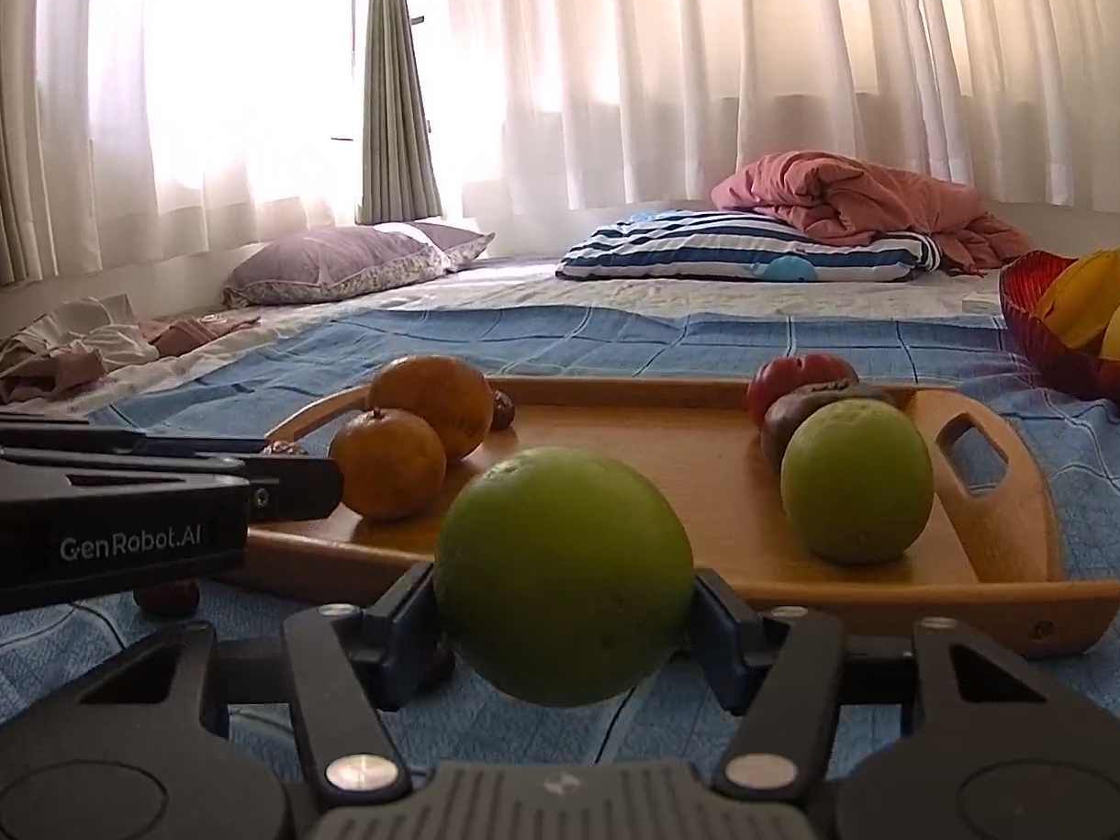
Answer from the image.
### Work out how far the big green fruit at pixel (565, 571) is from the camera's viewpoint. Use m.
About 0.110 metres.

### Looking at the big green fruit at pixel (565, 571), how wide is it? Use m.
About 0.046 metres.

### Depth estimate for the tray at pixel (666, 433), please. Use m.
About 0.396 metres.

### I'd like the distance from the camera to the red bowl at pixel (1060, 360). Use m.
About 0.427 metres.

